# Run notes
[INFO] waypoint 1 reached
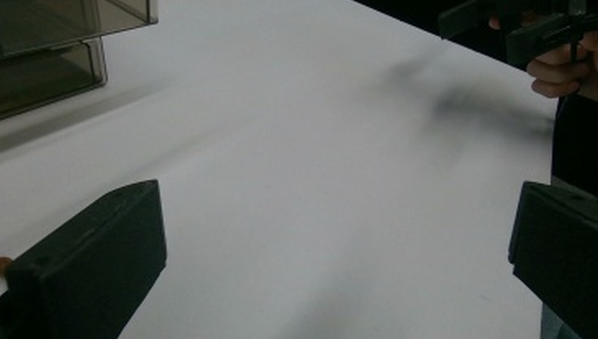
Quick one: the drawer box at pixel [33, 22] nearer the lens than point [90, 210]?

No.

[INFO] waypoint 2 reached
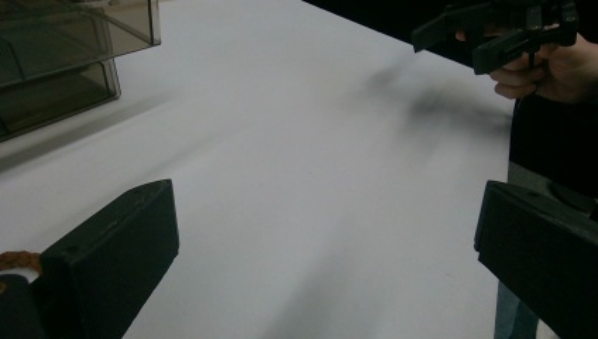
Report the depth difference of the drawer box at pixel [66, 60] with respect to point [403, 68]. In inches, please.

About -11.6 in.

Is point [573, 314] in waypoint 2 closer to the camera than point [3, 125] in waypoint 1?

Yes.

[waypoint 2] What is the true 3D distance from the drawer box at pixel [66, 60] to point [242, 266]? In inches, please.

About 5.6 in.

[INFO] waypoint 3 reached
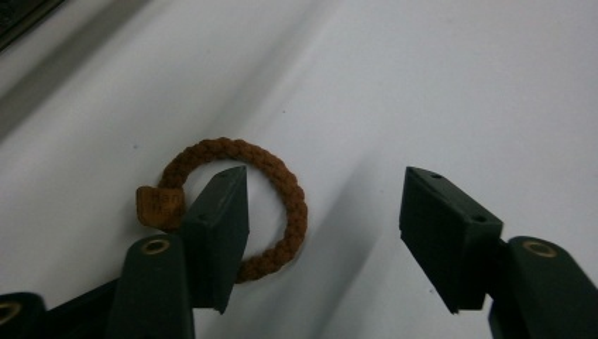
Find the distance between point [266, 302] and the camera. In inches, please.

About 4.4 in.

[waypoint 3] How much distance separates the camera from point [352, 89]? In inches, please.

About 5.6 in.

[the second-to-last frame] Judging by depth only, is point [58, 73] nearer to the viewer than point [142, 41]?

No.

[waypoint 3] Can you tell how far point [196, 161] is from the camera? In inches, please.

About 4.7 in.

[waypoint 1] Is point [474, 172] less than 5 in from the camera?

No.

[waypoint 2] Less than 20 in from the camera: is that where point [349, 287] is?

Yes.

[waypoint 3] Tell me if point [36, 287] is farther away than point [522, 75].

No.

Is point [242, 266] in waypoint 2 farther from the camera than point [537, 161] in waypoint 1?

No.

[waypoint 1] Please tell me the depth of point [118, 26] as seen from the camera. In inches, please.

About 7.3 in.

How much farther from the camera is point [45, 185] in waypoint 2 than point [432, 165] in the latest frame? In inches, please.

2.0 in.

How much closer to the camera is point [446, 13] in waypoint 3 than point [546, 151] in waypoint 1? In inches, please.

7.3 in.

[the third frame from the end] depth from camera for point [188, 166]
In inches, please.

About 9.0 in.

